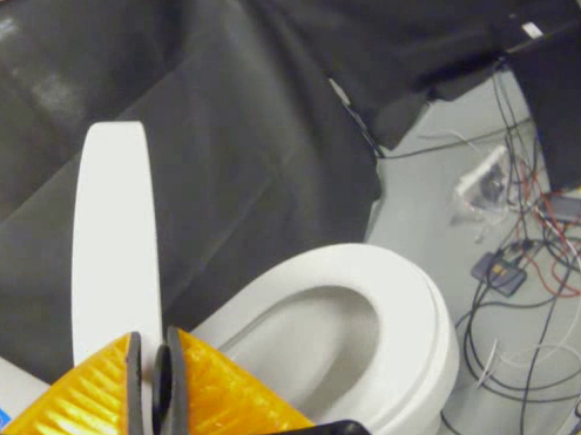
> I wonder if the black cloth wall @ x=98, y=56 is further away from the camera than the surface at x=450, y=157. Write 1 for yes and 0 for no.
0
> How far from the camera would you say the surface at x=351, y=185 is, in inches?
approx. 40.5 in
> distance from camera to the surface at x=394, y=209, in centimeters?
approx. 100.0 cm
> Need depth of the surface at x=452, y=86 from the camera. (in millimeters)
approx. 1007 mm
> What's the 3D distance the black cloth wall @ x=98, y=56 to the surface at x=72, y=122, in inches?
approx. 6.6 in
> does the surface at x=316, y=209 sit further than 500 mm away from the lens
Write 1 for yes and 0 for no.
1
